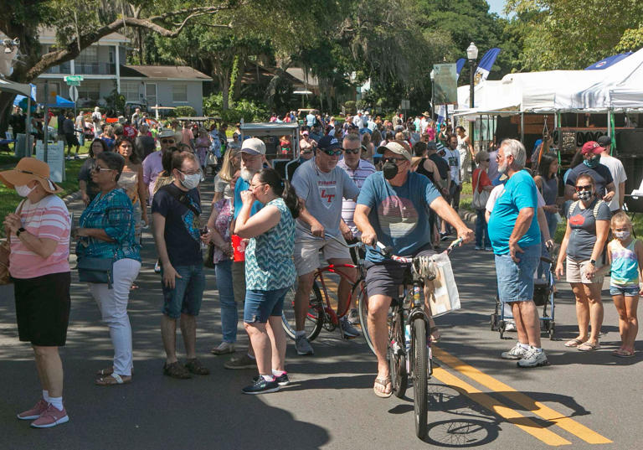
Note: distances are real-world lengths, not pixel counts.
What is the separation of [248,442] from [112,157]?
2596 millimetres

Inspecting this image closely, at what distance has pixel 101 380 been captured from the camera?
6539mm

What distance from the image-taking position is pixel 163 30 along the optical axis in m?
26.7

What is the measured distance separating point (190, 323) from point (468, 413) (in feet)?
7.77

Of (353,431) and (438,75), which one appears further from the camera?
(438,75)

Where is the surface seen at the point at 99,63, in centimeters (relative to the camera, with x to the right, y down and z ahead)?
(-1918, -1394, 7325)

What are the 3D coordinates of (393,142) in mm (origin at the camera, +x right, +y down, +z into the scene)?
(536, -614, 6352)

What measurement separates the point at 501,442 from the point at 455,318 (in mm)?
3882

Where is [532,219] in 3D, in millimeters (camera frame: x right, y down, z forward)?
(1750, -42, 7055)

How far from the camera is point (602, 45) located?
29891 millimetres

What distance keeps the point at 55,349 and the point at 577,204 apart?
4.90 m

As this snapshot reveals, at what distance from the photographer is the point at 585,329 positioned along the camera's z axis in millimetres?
7844

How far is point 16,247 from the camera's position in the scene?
560cm

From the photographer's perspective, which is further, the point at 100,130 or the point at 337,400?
the point at 100,130

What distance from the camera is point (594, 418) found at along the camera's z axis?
5.76 meters

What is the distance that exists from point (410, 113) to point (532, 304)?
71348mm

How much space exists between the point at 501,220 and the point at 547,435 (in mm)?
2286

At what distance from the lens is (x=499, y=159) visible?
7203mm

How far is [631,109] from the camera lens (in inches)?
658

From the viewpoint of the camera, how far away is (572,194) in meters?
11.0

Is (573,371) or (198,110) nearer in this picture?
(573,371)

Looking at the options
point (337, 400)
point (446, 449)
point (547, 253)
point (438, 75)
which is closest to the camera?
point (446, 449)

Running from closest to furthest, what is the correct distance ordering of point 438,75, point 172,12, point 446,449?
1. point 446,449
2. point 172,12
3. point 438,75
